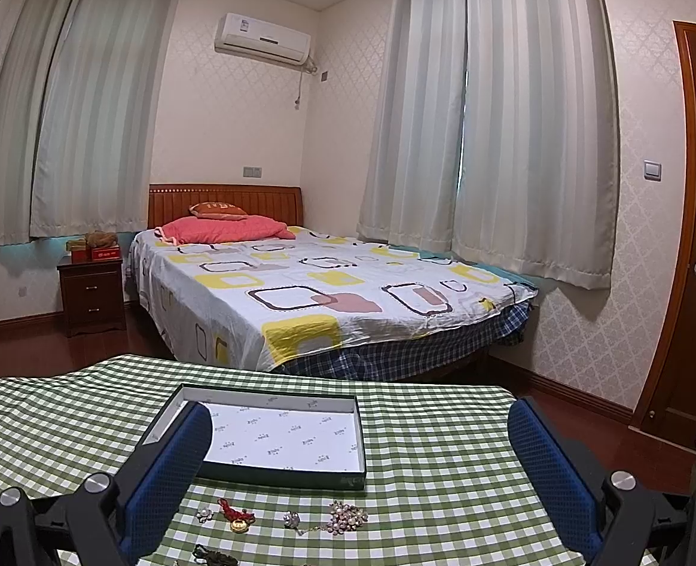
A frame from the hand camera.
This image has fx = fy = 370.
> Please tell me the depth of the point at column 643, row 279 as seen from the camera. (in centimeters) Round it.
around 129 centimeters
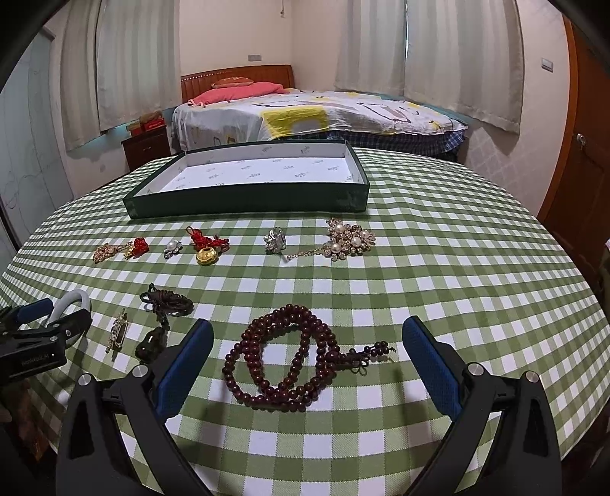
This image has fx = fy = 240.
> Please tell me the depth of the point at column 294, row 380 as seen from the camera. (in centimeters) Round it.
around 12 centimeters
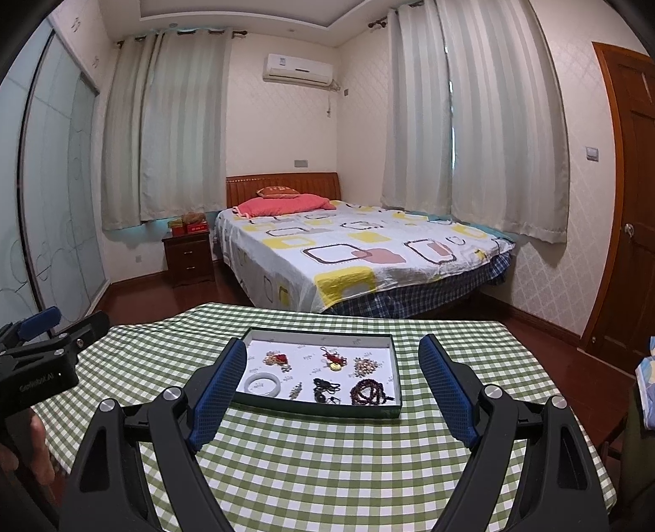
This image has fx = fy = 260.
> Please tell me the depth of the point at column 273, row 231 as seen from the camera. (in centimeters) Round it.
around 149 centimeters
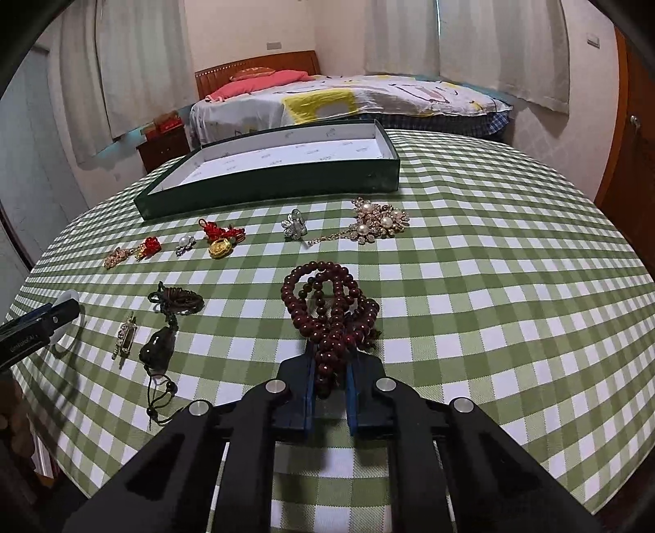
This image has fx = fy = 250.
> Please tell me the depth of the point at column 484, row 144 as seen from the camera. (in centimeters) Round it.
around 41 centimeters
